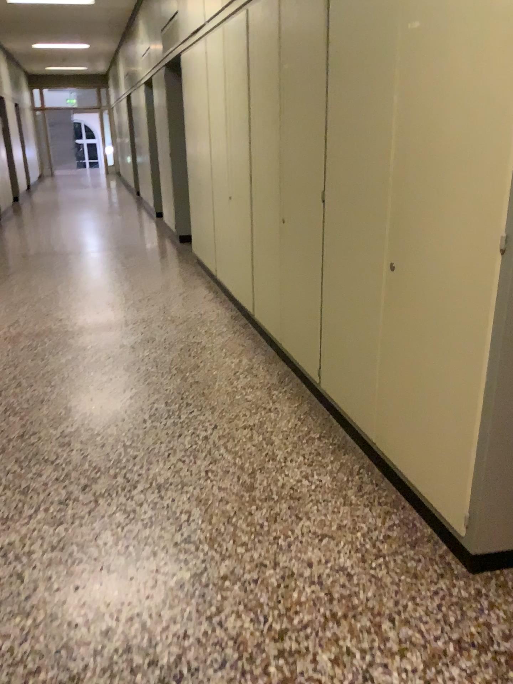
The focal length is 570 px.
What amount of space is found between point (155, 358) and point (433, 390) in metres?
2.29

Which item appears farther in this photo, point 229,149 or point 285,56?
point 229,149

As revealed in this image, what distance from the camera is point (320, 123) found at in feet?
8.69

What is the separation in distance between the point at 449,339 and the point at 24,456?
205 centimetres

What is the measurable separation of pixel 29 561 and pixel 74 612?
0.34 metres

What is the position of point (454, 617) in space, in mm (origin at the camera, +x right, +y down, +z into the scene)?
(627, 892, 1788)

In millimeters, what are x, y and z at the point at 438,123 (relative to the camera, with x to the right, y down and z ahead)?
(569, -658, 1763)

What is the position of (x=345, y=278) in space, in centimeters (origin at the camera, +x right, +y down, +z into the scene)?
(41, -26, 258)

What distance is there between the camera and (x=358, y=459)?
2.62 meters

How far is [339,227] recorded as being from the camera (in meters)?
2.57

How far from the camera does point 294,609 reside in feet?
5.99

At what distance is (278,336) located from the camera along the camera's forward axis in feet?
12.0

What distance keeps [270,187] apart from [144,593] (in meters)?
2.43

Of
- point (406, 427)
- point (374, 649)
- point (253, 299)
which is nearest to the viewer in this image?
point (374, 649)

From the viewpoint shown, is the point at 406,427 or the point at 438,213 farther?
the point at 406,427

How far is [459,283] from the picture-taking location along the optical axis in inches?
68.1

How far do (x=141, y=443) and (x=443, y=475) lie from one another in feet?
4.90

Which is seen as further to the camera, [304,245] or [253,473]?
[304,245]

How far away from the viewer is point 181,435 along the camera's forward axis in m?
2.89

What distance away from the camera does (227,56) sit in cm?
412

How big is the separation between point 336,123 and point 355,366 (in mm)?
1074

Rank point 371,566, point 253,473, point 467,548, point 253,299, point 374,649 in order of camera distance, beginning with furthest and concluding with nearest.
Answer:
1. point 253,299
2. point 253,473
3. point 371,566
4. point 467,548
5. point 374,649

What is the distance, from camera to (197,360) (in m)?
3.79
